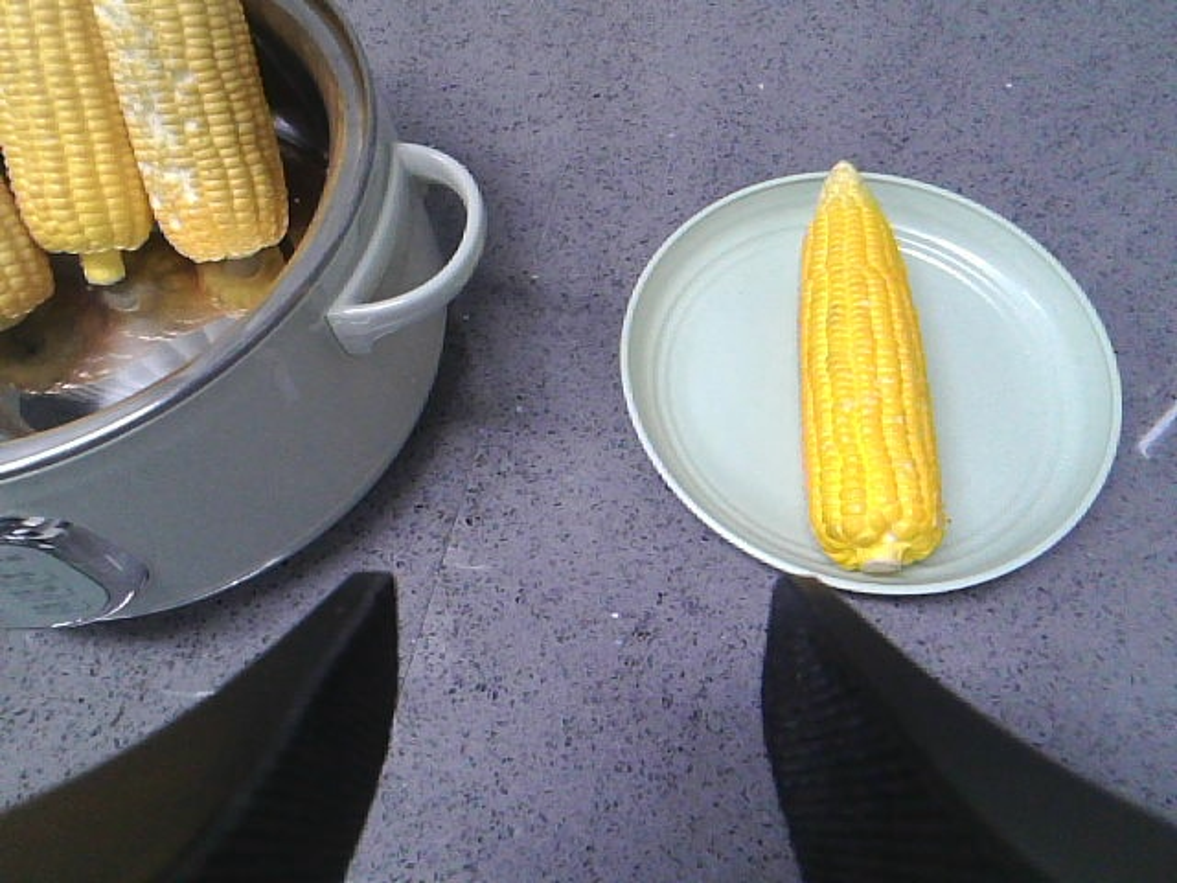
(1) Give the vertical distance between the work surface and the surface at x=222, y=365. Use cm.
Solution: Its height is 13.4 centimeters.
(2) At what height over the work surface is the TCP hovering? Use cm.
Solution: The tips are 22.9 centimeters up.
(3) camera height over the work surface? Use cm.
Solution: The camera is at 34.9 centimeters.
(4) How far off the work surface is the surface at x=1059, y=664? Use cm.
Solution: It's 0.0 centimeters up.
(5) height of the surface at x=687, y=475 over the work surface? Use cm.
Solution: It's 1.9 centimeters up.
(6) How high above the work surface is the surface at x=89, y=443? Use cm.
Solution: Its height is 13.2 centimeters.
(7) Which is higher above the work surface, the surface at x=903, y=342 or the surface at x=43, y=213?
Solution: The surface at x=43, y=213 is higher.
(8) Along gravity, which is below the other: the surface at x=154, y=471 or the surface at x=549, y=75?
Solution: The surface at x=549, y=75 is lower.
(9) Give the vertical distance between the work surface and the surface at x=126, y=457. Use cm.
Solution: Its height is 12.3 centimeters.
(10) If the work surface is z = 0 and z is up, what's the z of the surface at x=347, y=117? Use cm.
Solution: It's 13.6 centimeters up.
